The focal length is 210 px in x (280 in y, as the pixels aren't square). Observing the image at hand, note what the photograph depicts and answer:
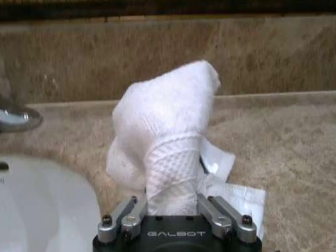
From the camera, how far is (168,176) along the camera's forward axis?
163 mm

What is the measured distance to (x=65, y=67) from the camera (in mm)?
400

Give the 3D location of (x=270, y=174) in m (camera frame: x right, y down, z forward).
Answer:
(0.135, 0.047, 0.279)

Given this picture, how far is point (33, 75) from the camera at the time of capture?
15.75 inches

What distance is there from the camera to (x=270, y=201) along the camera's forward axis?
0.811 feet

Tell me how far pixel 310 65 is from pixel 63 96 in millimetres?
508

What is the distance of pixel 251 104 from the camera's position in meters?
0.421

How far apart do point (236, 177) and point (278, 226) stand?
66 mm

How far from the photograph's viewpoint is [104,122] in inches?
14.85

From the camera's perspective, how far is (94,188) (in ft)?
0.877

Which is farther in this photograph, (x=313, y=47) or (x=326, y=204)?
(x=313, y=47)

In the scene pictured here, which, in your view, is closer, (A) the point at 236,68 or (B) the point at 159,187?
(B) the point at 159,187

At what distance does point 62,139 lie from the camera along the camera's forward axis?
1.129 feet

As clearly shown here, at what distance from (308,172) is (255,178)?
0.073 meters

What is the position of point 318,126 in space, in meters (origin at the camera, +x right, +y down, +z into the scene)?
(0.255, 0.001, 0.363)

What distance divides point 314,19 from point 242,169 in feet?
0.946

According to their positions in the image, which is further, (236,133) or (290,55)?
(290,55)
